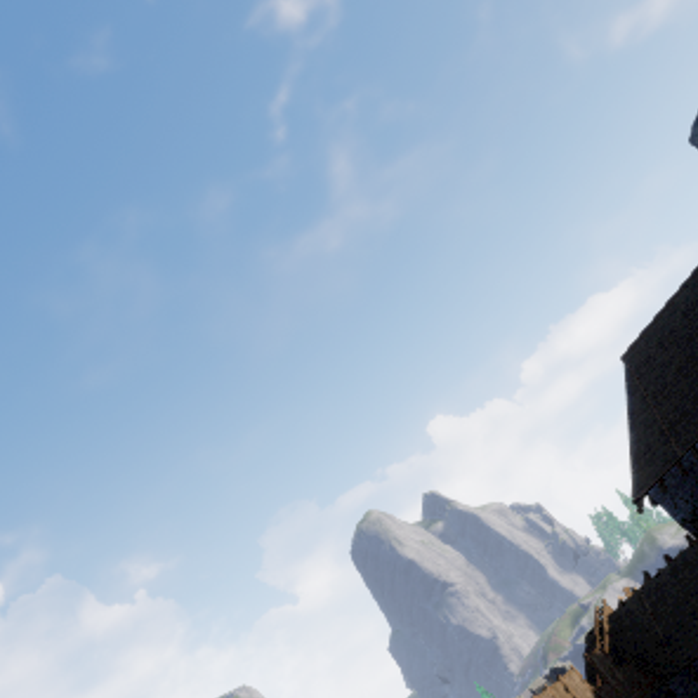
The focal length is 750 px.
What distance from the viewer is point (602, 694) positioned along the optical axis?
33.4 meters

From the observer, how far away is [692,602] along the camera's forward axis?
3477cm

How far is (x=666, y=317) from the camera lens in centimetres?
3847

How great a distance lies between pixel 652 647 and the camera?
36196 mm

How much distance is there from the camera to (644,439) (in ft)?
125

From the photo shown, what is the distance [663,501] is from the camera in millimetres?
37474

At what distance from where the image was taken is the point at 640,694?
3420 cm
